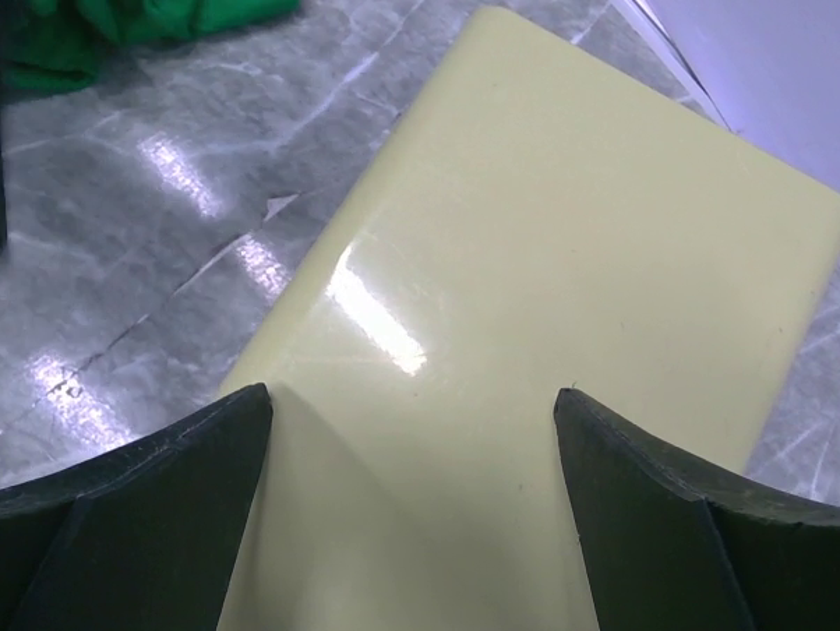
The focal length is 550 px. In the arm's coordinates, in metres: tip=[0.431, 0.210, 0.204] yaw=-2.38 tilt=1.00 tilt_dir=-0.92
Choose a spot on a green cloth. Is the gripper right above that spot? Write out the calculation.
Green cloth: at (60, 41)
Where the gripper would land: (408, 400)
Offset right in the picture ≈ -0.184 m
Offset up in the picture ≈ 0.203 m
Picture right, in the arm's axes = (cos(yaw), sin(yaw)) = (cos(-2.38), sin(-2.38)) = (-0.724, -0.690)
Picture up, in the arm's axes = (-sin(yaw), cos(yaw)) = (0.690, -0.724)
Move = offset right * picture right + offset up * picture up = -0.184 * (-0.724, -0.690) + 0.203 * (0.690, -0.724) = (0.273, -0.020) m
Target = tip + move = (0.431, 0.210) + (0.273, -0.020) = (0.704, 0.190) m
Length of the move = sqrt(0.273^2 + (-0.020)^2) = 0.274 m
Lined up (within 0.02 m)? 0.274 >= 0.02, so no
